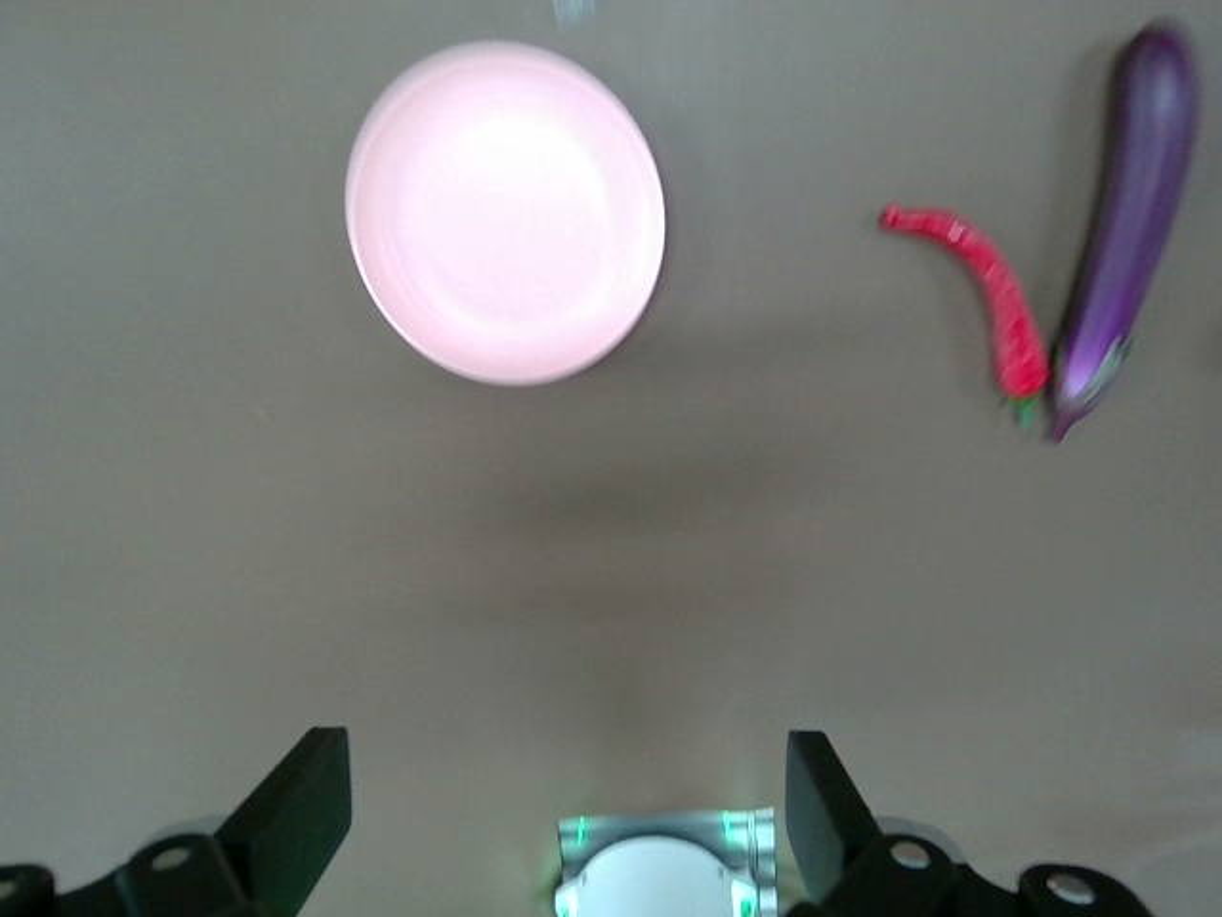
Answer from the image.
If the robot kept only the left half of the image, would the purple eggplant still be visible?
No.

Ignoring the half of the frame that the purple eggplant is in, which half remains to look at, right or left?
Left.

